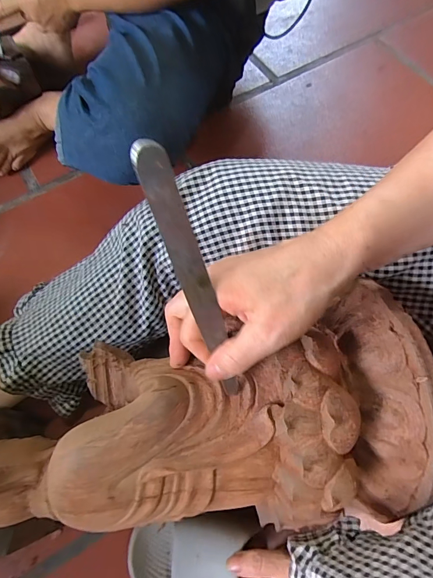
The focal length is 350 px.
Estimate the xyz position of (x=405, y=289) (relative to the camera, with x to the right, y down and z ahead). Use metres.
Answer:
(0.183, 0.000, 0.340)

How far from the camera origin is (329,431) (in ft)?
0.769

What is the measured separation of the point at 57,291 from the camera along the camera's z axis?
430mm

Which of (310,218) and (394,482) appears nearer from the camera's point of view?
(394,482)

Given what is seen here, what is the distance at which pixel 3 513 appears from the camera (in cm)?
25.4

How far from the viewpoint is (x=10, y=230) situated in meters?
0.569

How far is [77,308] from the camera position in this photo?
1.273ft

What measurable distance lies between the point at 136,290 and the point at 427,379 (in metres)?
0.277

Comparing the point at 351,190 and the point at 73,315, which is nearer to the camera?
the point at 351,190

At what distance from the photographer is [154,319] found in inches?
15.13

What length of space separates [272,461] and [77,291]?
0.275 metres

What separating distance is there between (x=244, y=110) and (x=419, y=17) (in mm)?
526

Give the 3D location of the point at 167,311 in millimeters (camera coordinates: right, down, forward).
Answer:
(-37, 17, 260)

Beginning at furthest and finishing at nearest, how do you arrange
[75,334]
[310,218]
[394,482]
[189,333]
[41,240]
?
1. [41,240]
2. [75,334]
3. [310,218]
4. [394,482]
5. [189,333]

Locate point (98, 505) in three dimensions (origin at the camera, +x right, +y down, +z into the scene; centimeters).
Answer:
(-8.2, 15.1, 24.3)

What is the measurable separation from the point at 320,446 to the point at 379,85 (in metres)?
0.761

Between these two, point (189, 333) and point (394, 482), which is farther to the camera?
point (394, 482)

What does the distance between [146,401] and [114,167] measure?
0.770ft

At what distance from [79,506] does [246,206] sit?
0.279 metres

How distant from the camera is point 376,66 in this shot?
74.4 centimetres

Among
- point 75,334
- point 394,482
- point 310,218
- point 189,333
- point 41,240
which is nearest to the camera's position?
point 189,333

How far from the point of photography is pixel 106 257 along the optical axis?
0.401 meters

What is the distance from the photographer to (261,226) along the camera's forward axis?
33.5 cm
